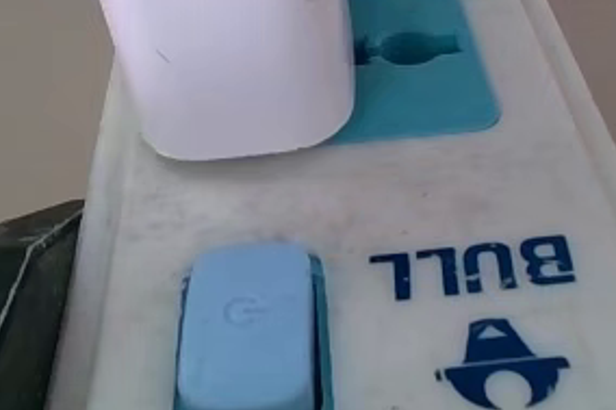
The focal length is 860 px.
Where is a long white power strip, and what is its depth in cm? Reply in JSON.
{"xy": [534, 404], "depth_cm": 6.6}
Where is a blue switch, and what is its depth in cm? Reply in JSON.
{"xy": [248, 332], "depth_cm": 7.0}
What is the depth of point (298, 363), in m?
0.067
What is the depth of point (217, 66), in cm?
8.0
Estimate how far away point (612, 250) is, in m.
0.075
